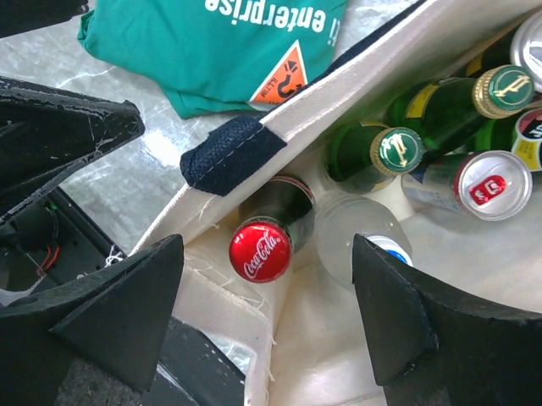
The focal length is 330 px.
What width must the gripper clear to close on the red cap, in m? Leave out the unit.
Answer: 0.026
Tell me how far into the scene the canvas bag @ (298, 321) sits, measured from the camera. (Unit: m) Leave out the unit.
Answer: 0.267
